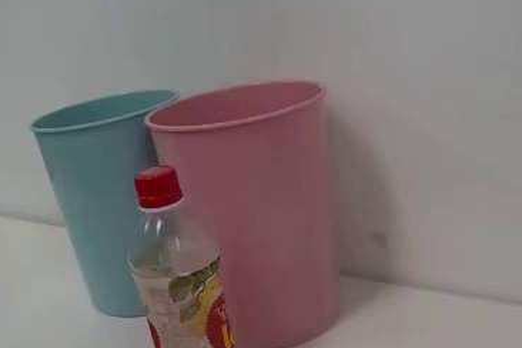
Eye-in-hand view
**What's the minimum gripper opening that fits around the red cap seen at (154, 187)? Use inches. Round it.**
Approx. 1 inch

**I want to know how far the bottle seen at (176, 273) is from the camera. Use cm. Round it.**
Approx. 39 centimetres

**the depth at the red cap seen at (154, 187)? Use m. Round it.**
Approx. 0.39 metres

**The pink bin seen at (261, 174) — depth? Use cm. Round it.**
Approx. 45 centimetres

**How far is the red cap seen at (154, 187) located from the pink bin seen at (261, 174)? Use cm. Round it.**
Approx. 11 centimetres

